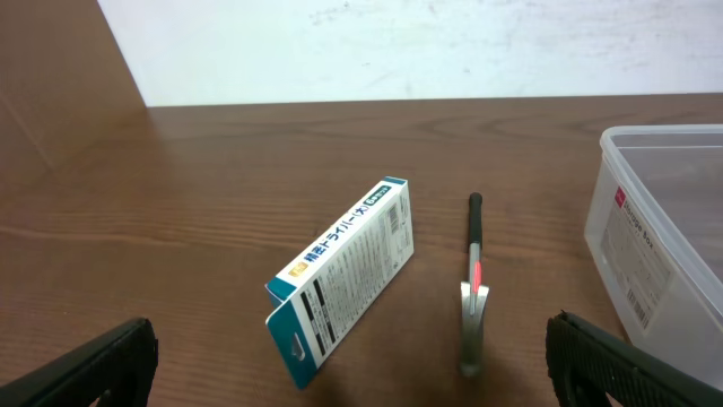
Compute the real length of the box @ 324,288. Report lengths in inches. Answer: about 6 in
